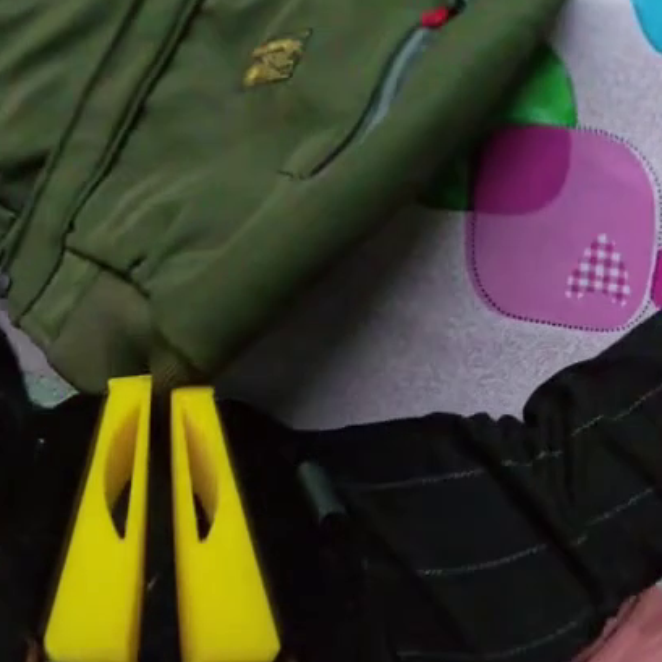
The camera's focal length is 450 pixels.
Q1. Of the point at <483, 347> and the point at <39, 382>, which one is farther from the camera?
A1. That's the point at <39, 382>.

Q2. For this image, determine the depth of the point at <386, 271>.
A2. It's about 27.2 centimetres away.

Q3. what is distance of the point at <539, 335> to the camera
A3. Looks like 25.4 centimetres.

